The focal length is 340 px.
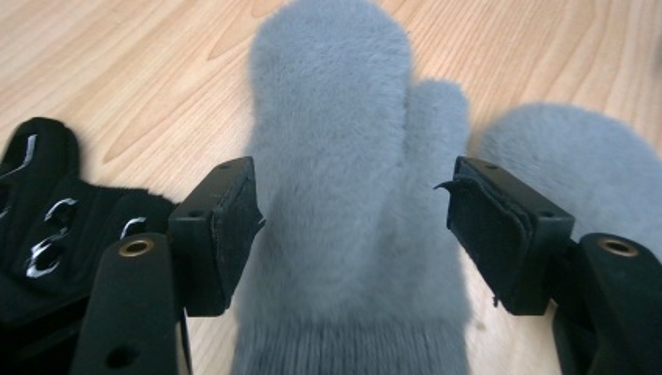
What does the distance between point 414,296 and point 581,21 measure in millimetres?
214

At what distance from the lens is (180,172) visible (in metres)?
0.160

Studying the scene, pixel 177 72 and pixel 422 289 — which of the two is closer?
pixel 422 289

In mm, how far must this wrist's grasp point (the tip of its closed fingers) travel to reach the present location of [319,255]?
31

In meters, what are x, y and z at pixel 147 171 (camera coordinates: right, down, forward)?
(-0.086, -0.007, 0.160)

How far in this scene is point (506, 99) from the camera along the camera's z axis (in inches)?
7.37

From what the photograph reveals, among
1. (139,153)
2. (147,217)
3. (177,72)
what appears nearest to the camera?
(147,217)

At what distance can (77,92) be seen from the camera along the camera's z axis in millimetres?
177

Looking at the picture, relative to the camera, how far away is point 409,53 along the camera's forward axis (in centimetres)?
18.4

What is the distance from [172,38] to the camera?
0.635ft

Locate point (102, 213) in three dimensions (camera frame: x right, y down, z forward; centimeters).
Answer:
(-9.6, 1.1, 14.1)

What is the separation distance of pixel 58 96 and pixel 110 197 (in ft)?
0.254

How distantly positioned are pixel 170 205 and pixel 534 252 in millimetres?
133

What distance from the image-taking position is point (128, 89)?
178 millimetres

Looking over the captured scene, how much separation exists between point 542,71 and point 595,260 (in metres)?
0.173

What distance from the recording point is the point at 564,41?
0.677 feet

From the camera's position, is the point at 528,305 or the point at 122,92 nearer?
the point at 528,305

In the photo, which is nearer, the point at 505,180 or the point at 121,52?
the point at 505,180

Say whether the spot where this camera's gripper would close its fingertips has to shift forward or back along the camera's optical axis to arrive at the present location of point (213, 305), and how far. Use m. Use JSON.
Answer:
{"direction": "back", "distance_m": 0.037}

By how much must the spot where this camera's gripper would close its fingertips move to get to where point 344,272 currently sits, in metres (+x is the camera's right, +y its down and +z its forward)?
(-0.005, 0.026, 0.015)

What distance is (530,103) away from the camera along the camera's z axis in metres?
0.186

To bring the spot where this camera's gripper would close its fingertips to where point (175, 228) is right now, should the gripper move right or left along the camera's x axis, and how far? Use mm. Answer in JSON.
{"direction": "left", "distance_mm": 43}

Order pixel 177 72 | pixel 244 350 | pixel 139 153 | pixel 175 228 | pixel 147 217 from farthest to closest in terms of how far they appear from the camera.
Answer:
1. pixel 177 72
2. pixel 139 153
3. pixel 147 217
4. pixel 244 350
5. pixel 175 228

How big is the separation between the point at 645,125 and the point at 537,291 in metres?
0.175

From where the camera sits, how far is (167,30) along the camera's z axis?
0.644 feet

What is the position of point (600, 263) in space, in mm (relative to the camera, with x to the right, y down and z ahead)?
(51, 14, 63)

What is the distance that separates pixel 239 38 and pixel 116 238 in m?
0.127
